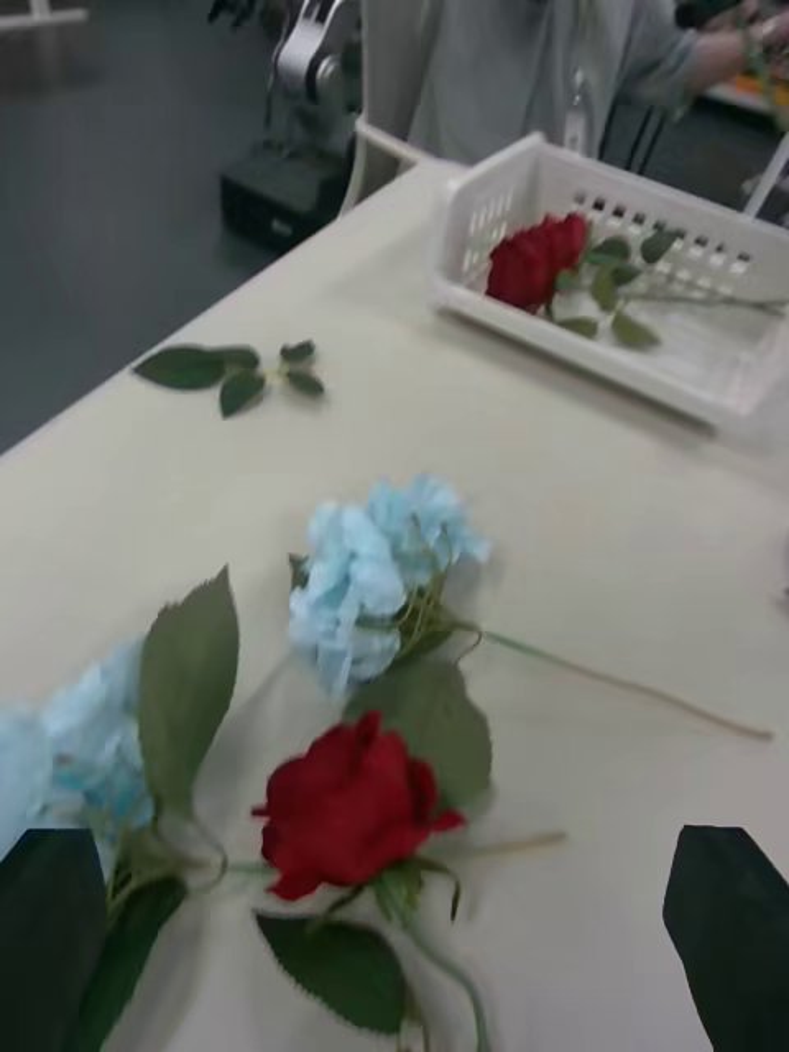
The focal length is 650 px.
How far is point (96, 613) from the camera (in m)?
0.384
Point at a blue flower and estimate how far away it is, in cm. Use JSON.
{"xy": [86, 750], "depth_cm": 27.6}
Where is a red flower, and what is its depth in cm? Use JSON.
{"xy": [360, 801], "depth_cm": 26.3}
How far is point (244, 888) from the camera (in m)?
0.301
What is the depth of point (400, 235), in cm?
78.1
